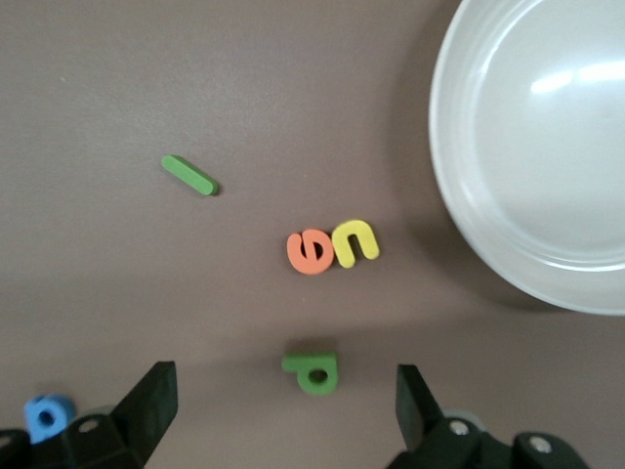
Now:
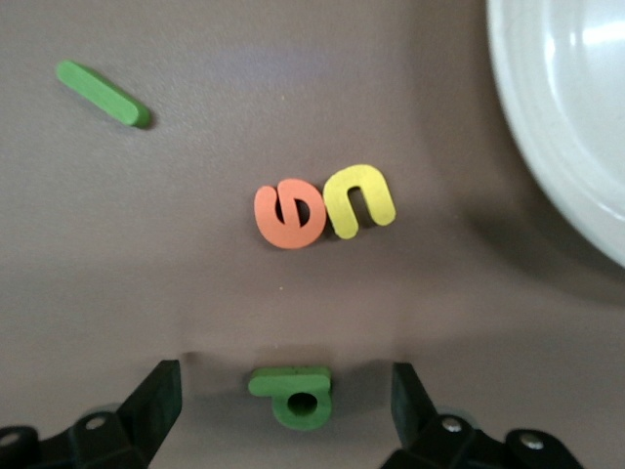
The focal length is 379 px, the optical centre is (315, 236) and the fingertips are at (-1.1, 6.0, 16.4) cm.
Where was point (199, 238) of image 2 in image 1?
[250, 267]
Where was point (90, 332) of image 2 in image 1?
[173, 328]
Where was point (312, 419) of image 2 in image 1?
[325, 388]
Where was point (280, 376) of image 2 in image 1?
[302, 357]
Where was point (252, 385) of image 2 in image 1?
[283, 364]
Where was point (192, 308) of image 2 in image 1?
[244, 312]
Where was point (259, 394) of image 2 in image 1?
[288, 370]
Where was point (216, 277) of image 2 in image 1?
[260, 293]
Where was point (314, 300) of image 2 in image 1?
[326, 307]
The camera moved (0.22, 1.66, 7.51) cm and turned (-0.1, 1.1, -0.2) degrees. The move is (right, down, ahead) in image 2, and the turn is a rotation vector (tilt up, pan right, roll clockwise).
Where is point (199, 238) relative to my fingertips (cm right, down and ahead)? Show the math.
Match in image 1: (250, 267)
Lens distortion: small
Corrected for the turn = (250, 267) rotated by (0.1, -1.1, 0.2) degrees = (242, 266)
Parallax in x = 242 − 199 = 43 px
Pixels from centre = 242 − 315 = -73 px
Depth = (focal length × move right − pixels from centre × move ahead) / parallax = (379 × 0.22 − (-73) × 7.51) / 43 = (83.38 − (-548.23)) / 43 = 631.61 / 43 = 14.7 cm
Right of the camera = (x − centre x) × depth / focal length = (199 − 315) × 14.7 / 379 = -4.5 cm
Down from the camera = (y − centre y) × depth / focal length = (238 − 236) × 14.7 / 379 = 0.1 cm
Offset = (right, down, depth) − fingertips = (-4.5, 0.1, 14.7) − (-1.1, 6.0, 16.4) = (-3.4, -5.9, -1.7) cm
If I closed now, would that point be between the fingertips? no
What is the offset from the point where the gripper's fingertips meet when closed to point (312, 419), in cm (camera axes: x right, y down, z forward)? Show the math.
Match in image 1: (325, 388)
Lens distortion: small
Corrected for the turn = (325, 388) rotated by (0.1, -1.1, 0.2) degrees = (317, 387)
Parallax in y = 387 − 419 = -32 px
Pixels from centre = 387 − 236 = 151 px
Depth = (focal length × move down − pixels from centre × move ahead) / parallax = (379 × 1.66 − 151 × 7.51) / (-32) = (629.14 − 1134.01) / (-32) = -504.87 / (-32) = 15.8 cm
Right of the camera = (x − centre x) × depth / focal length = (312 − 315) × 15.8 / 379 = -0.1 cm
Down from the camera = (y − centre y) × depth / focal length = (419 − 236) × 15.8 / 379 = 7.6 cm
Offset = (right, down, depth) − fingertips = (-0.1, 7.6, 15.8) − (-1.1, 6.0, 16.4) = (1.0, 1.6, -0.6) cm
If I closed now, would that point be between the fingertips? maybe
